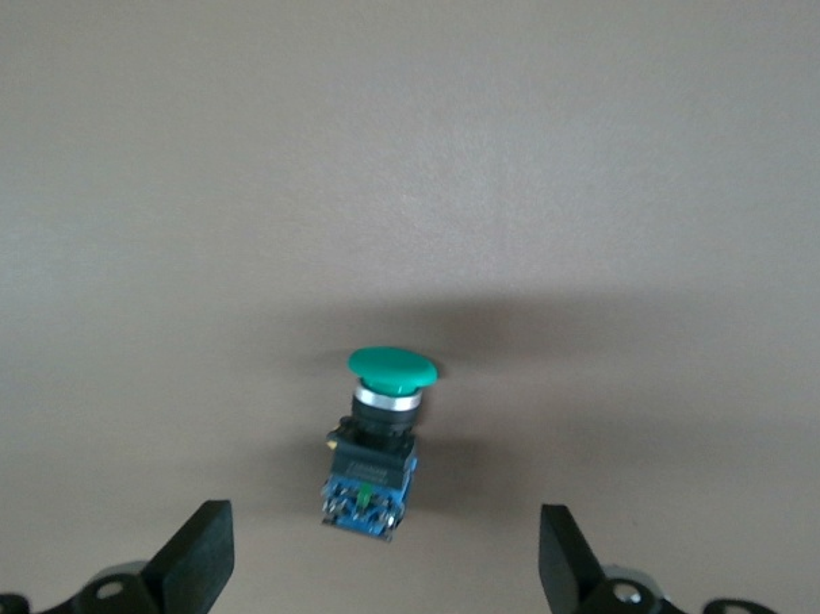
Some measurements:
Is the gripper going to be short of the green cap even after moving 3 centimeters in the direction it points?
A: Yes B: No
A

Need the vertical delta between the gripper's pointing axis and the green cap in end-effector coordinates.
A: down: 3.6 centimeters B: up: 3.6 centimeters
B

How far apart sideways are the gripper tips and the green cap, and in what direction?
left: 0.3 centimeters

